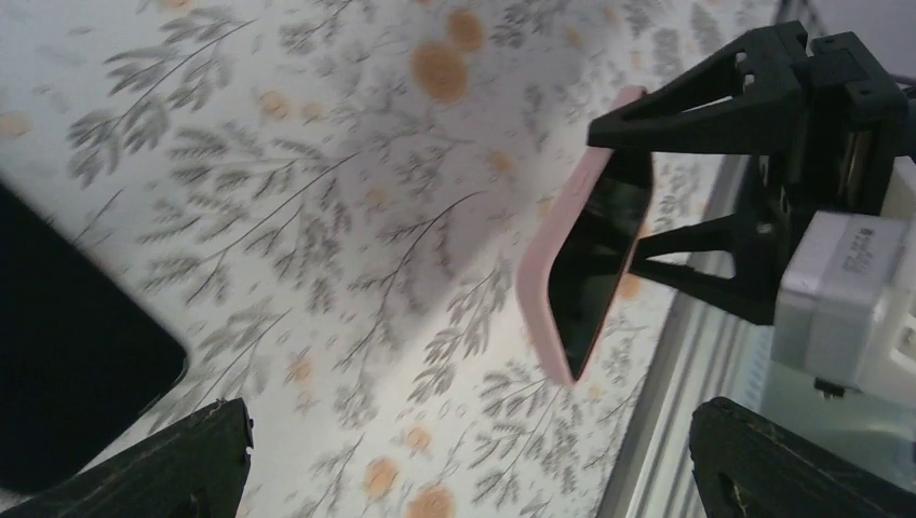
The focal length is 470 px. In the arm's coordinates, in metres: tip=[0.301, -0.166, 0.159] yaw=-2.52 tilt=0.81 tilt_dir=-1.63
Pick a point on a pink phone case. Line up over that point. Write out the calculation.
Pink phone case: at (539, 258)
Going straight down, the gripper lands at: (294, 375)
Offset right in the picture ≈ 0.063 m
Offset up in the picture ≈ 0.046 m
Picture right, in the arm's axes = (cos(yaw), sin(yaw)) = (cos(-2.52), sin(-2.52)) = (-0.813, -0.582)
Picture up, in the arm's axes = (-sin(yaw), cos(yaw)) = (0.582, -0.813)
Move = offset right * picture right + offset up * picture up = 0.063 * (-0.813, -0.582) + 0.046 * (0.582, -0.813) = (-0.024, -0.074) m
Goal = tip + move = (0.301, -0.166) + (-0.024, -0.074) = (0.277, -0.240) m
Distance to move = sqrt((-0.024)^2 + (-0.074)^2) = 0.078 m
Lined up to begin with (within 0.02 m)? 0.078 >= 0.02, so no
